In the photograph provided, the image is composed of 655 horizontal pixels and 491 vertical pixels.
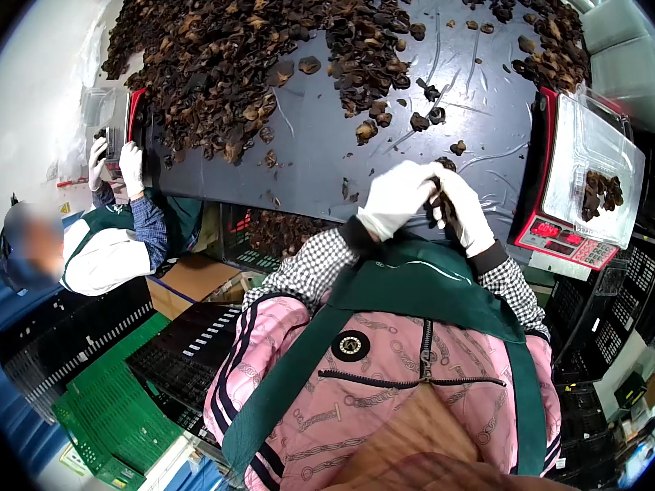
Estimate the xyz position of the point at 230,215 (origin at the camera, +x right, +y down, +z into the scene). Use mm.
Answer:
(-394, -119, 963)

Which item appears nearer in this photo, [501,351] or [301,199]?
[501,351]

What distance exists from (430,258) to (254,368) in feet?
1.038

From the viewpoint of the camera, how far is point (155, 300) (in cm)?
143.0

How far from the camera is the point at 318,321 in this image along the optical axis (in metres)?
0.239

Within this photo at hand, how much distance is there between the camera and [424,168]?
36.5cm

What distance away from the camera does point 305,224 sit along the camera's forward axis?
896mm

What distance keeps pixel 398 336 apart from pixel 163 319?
1.725 meters

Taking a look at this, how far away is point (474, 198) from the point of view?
35.4 cm

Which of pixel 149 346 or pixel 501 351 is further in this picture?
pixel 149 346

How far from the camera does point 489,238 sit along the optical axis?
34.1 centimetres

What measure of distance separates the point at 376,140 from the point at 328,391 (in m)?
0.435

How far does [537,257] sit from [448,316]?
390 mm

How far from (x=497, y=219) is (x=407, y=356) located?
39.5 centimetres

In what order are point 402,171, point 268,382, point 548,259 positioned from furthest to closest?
1. point 548,259
2. point 402,171
3. point 268,382

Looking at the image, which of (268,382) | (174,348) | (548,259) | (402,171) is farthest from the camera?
(174,348)

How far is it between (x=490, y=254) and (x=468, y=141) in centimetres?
22.1

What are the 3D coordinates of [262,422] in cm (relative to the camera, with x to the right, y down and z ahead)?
(-5.2, 14.1, 15.9)

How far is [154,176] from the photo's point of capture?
0.678m

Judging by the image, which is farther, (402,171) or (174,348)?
(174,348)

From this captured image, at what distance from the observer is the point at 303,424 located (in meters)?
0.146

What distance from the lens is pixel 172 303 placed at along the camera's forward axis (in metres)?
1.370

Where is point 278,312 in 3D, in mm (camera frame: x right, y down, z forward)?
(-64, 86, 312)
